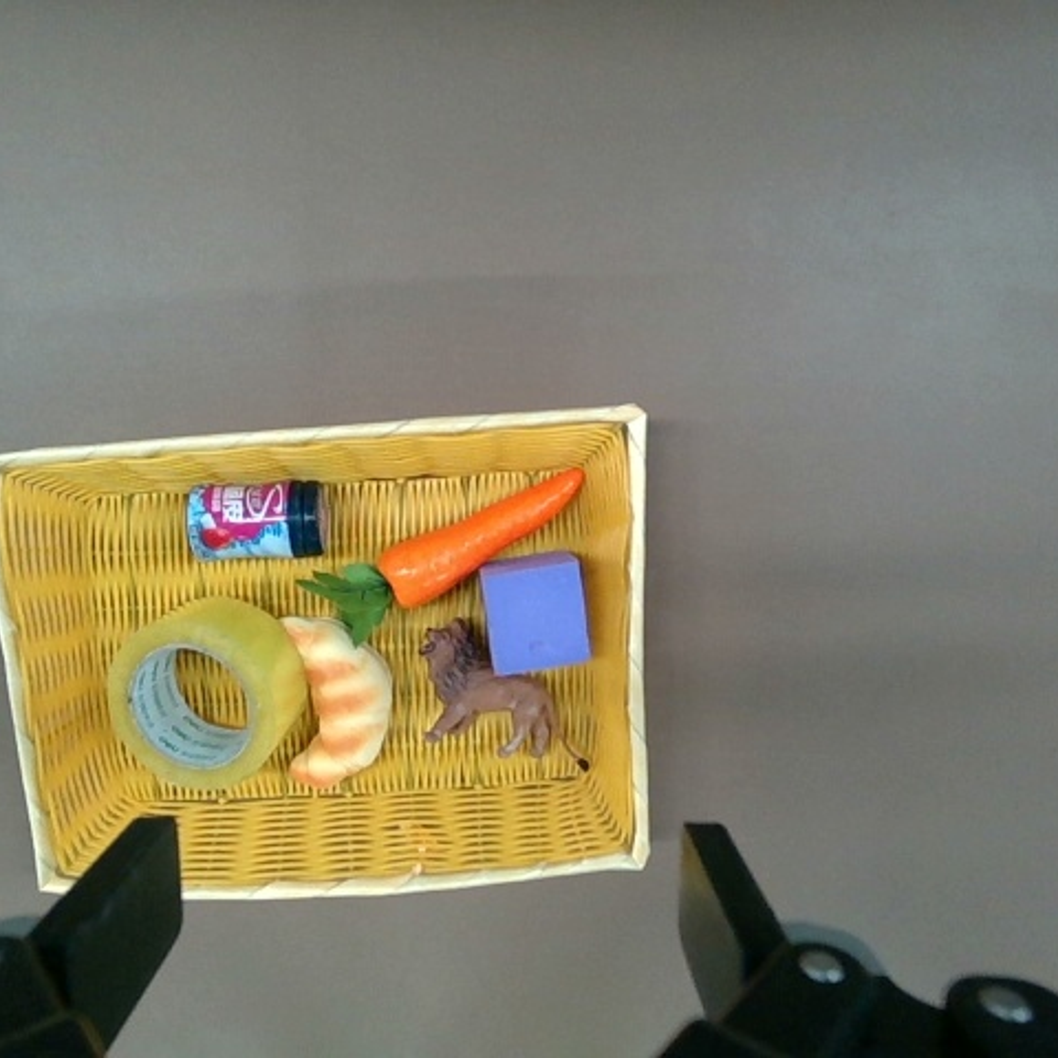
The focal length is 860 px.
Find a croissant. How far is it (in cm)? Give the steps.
Pixel: (349, 677)
Edges: (336, 622), (342, 778)
Apparent span = sqrt((342 - 336)^2 + (778 - 622)^2) = 156 px
Actual span: about 10.2 cm
Depth = focal length * actual span / apparent span = 860 * 10.2 / 156 = 56.2 cm
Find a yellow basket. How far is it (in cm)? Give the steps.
Pixel: (89, 560)
Edges: (8, 688), (639, 637)
Apparent span = sqrt((639 - 8)^2 + (688 - 637)^2) = 633 px
Actual span: about 37.8 cm
Depth = focal length * actual span / apparent span = 860 * 37.8 / 633 = 51.4 cm
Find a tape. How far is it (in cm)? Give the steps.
Pixel: (184, 748)
Edges: (139, 758), (276, 621)
Apparent span = sqrt((276 - 139)^2 + (758 - 621)^2) = 194 px
Actual span: about 11.8 cm
Depth = focal length * actual span / apparent span = 860 * 11.8 / 194 = 52.3 cm
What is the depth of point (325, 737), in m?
0.552
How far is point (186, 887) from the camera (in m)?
0.528
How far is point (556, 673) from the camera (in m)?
0.565
